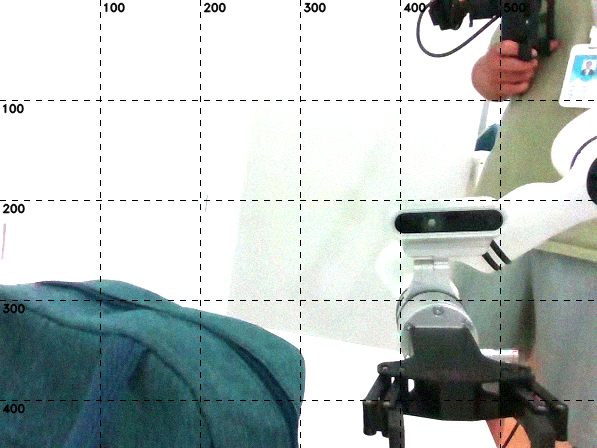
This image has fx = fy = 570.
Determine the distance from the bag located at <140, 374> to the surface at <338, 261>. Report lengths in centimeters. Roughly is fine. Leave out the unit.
155
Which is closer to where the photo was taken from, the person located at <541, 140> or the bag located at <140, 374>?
bag
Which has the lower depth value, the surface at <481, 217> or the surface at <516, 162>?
surface at <481, 217>
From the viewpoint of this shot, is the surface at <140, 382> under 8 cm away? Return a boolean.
false
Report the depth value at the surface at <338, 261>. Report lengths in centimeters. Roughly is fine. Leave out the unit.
174
